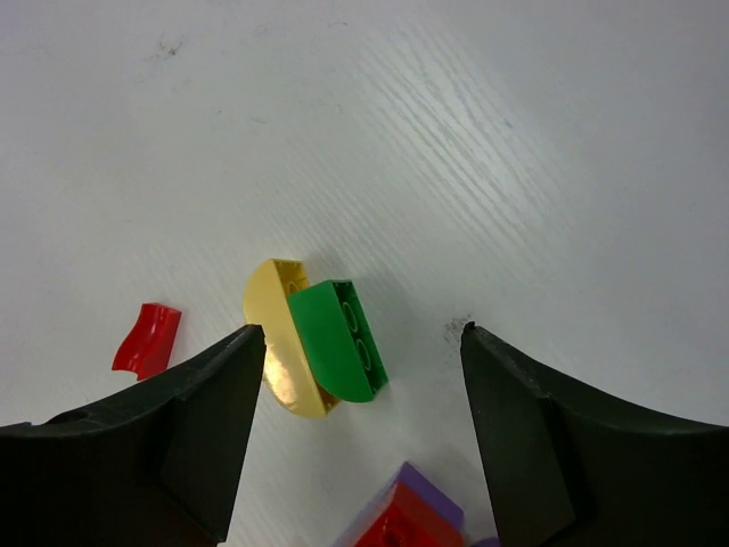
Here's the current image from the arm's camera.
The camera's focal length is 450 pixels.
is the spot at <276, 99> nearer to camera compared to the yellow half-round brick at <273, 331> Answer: no
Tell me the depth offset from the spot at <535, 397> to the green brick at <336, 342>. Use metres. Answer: ~0.082 meters
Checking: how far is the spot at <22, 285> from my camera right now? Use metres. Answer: ~0.237 meters
